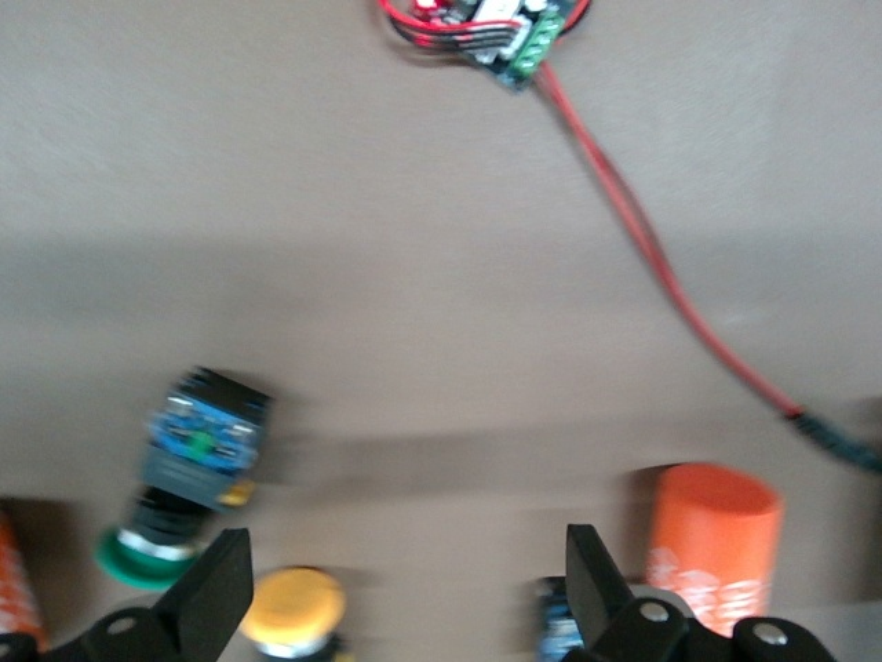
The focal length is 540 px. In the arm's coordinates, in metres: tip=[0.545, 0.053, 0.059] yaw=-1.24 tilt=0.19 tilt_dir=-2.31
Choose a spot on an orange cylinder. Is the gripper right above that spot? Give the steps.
Orange cylinder: at (718, 513)
Going straight down, the gripper lands at: (406, 439)
Gap right in the image ≈ 0.125 m
Gap up in the image ≈ -0.024 m
Image right, in the arm's axes = (cos(yaw), sin(yaw)) = (cos(-1.24), sin(-1.24)) = (0.325, -0.946)
Image up, in the arm's axes = (-sin(yaw), cos(yaw)) = (0.946, 0.325)
Move = gap right · image right + gap up · image up = 0.125 · (0.325, -0.946) + (-0.024) · (0.946, 0.325) = (0.018, -0.126) m
Goal = tip + move = (0.545, 0.053) + (0.018, -0.126) = (0.563, -0.073) m
Length of the move = √(0.018² + (-0.126)²) = 0.127 m
Lined up (within 0.02 m)? 0.127 ≥ 0.02, so no
